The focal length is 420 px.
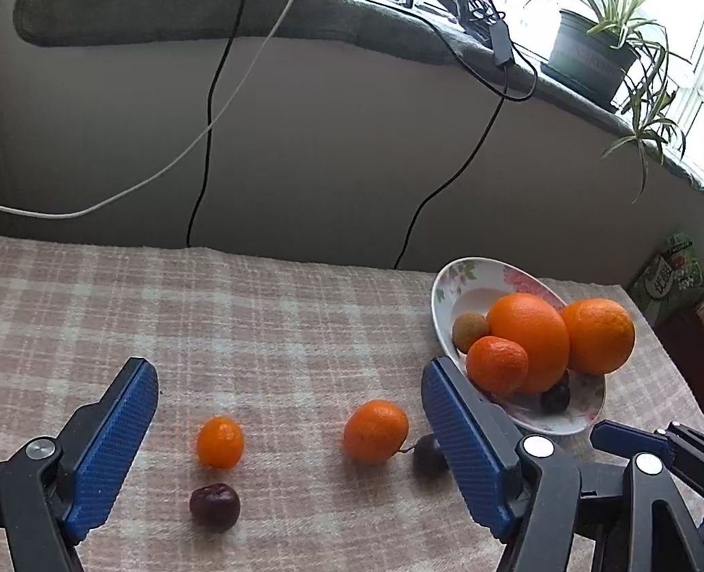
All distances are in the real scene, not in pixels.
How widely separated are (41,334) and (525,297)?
1.071 ft

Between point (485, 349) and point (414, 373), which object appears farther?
point (414, 373)

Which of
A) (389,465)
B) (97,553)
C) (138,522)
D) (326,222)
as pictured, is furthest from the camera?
(326,222)

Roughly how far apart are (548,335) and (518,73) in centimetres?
30.4

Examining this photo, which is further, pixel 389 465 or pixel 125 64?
pixel 125 64

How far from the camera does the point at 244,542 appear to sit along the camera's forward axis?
0.174 meters

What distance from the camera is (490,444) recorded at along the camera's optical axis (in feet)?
0.271

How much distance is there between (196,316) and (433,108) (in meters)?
0.319

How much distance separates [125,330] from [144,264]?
0.059 meters

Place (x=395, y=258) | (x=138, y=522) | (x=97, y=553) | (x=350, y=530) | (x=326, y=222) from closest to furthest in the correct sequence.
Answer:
(x=97, y=553) → (x=138, y=522) → (x=350, y=530) → (x=326, y=222) → (x=395, y=258)

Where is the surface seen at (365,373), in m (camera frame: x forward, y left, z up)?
(0.278, -0.010, -0.059)

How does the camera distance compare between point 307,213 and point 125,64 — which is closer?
point 125,64

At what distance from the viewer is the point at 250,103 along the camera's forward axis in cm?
35.0

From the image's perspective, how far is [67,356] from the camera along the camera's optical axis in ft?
0.658

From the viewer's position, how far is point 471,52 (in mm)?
373

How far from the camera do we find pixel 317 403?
24.9 cm

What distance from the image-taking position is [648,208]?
0.662m

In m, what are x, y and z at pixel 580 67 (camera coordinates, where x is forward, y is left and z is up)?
(0.499, -0.356, 0.312)

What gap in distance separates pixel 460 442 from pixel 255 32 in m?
0.342

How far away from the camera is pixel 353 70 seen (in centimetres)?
35.9

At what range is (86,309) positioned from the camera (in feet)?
0.750

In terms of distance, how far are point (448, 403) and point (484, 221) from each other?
1.588ft

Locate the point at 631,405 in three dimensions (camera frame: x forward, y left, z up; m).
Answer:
(0.352, -0.292, -0.128)
